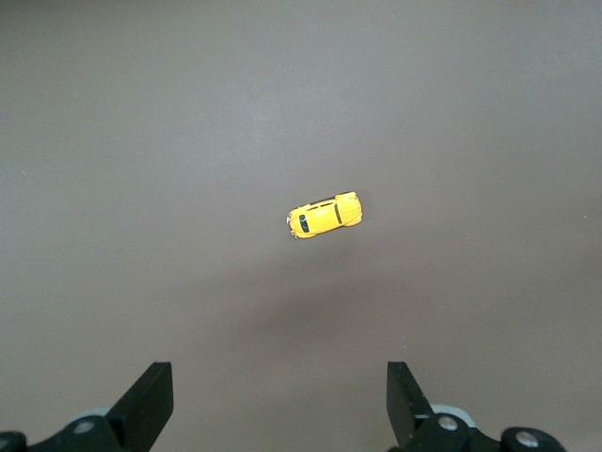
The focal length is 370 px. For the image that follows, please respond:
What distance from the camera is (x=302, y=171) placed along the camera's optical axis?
53.9 cm

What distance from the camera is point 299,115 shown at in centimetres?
52.7

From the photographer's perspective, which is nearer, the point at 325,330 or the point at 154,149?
the point at 154,149

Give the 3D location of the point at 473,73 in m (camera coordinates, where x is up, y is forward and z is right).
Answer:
(0.228, 0.529, 0.248)

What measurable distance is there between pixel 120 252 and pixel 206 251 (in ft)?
0.418

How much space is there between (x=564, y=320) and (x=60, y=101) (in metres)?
0.841

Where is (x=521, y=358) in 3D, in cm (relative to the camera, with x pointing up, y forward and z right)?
(-21.1, 59.6, 35.9)

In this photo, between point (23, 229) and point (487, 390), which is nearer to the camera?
point (23, 229)

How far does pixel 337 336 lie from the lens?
577 mm

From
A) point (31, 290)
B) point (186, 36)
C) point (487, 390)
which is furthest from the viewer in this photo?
point (487, 390)

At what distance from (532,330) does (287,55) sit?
0.577 meters

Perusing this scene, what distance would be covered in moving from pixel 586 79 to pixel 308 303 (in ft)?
1.749

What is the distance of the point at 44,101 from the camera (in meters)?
0.508

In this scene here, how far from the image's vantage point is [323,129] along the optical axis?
1.743ft

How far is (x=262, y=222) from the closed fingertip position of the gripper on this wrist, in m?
0.393

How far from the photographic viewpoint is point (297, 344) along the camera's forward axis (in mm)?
576

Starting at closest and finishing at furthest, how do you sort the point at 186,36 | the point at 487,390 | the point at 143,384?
the point at 143,384 < the point at 186,36 < the point at 487,390

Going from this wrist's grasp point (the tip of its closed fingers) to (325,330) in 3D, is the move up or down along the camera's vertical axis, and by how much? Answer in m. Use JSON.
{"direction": "down", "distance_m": 0.097}

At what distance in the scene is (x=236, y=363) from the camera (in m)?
0.576

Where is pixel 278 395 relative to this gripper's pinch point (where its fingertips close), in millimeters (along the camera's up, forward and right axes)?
(-204, 422, -30)

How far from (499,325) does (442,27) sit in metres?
0.464

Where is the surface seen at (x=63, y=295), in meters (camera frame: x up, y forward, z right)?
(-0.099, 0.548, -0.365)

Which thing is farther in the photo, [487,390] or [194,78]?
[487,390]

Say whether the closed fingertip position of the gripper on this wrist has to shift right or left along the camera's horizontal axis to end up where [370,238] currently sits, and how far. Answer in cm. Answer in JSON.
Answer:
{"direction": "right", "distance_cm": 11.1}

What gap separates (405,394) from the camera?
0.399ft

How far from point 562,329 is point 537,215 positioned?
19.7 centimetres

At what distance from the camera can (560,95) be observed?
21.20 inches
